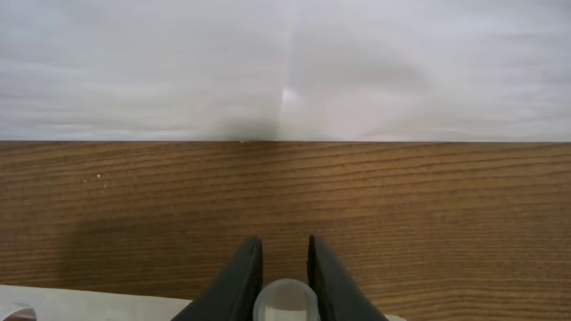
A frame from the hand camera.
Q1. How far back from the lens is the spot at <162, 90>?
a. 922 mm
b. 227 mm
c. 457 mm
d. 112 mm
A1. b

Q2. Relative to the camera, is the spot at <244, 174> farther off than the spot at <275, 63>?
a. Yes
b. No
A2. a

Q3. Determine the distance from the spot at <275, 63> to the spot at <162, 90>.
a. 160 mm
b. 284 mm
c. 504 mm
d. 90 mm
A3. d

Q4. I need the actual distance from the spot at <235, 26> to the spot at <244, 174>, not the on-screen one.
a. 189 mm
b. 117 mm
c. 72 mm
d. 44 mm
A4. b

